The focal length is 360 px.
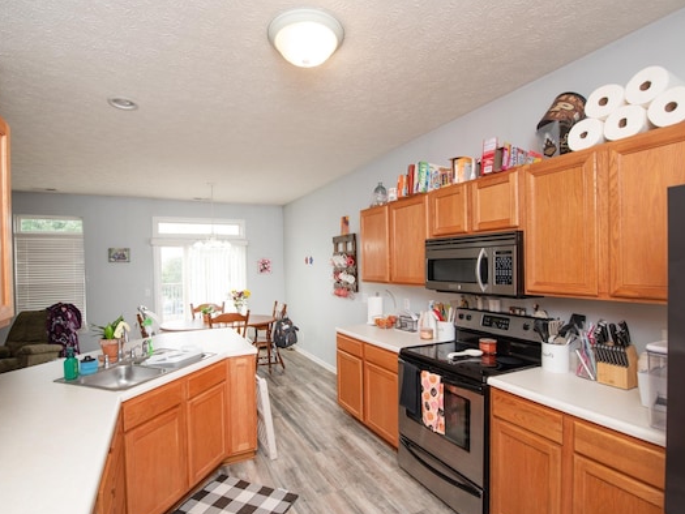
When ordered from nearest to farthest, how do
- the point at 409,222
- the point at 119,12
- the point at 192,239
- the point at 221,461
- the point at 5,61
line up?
the point at 119,12
the point at 5,61
the point at 221,461
the point at 409,222
the point at 192,239

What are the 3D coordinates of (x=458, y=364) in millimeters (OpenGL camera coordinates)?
(699, -657, -2234)

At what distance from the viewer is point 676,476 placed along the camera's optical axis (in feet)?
3.94

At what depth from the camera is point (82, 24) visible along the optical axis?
5.60 feet

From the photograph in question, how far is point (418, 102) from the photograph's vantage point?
8.90 feet

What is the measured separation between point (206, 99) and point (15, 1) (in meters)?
1.09

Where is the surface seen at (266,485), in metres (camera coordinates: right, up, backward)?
(-0.52, -1.57, -2.43)

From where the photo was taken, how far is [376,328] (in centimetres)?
356

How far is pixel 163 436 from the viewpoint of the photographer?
6.62 ft

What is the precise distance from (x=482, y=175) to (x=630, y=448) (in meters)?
1.64

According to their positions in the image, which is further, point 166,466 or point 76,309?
point 76,309

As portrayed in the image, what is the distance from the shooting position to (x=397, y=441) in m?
2.74

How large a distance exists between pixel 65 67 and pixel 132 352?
1.80 meters

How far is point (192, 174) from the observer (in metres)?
4.43

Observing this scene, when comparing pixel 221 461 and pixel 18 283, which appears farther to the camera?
pixel 18 283

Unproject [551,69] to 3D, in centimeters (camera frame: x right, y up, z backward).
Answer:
(128, 115, -234)

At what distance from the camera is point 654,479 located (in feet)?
4.58

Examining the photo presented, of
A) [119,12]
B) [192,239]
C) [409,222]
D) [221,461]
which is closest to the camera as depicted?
[119,12]

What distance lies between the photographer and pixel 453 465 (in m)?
2.18

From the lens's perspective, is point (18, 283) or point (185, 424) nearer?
point (185, 424)

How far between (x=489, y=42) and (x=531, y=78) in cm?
59

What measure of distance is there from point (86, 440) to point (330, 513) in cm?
152

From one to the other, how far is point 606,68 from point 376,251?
6.80 ft
